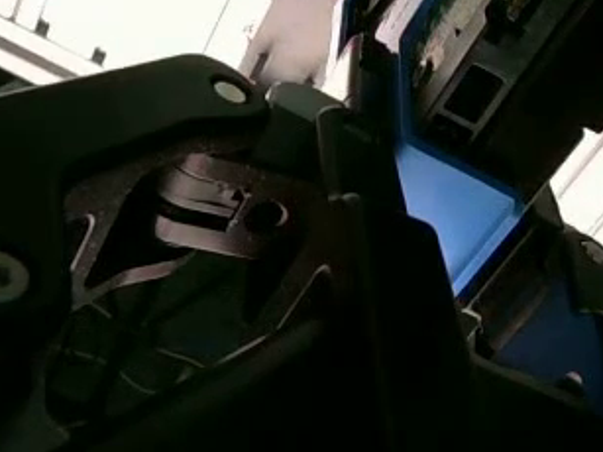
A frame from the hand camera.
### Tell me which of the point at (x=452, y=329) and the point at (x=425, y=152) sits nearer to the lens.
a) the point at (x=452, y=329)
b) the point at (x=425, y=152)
a) the point at (x=452, y=329)

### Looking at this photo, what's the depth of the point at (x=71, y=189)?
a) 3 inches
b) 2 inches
a) 3 inches

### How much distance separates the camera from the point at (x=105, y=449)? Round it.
3 inches

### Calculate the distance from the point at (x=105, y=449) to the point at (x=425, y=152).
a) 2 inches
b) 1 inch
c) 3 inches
c) 3 inches

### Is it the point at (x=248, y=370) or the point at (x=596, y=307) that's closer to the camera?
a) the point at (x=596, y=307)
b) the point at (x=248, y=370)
b) the point at (x=248, y=370)

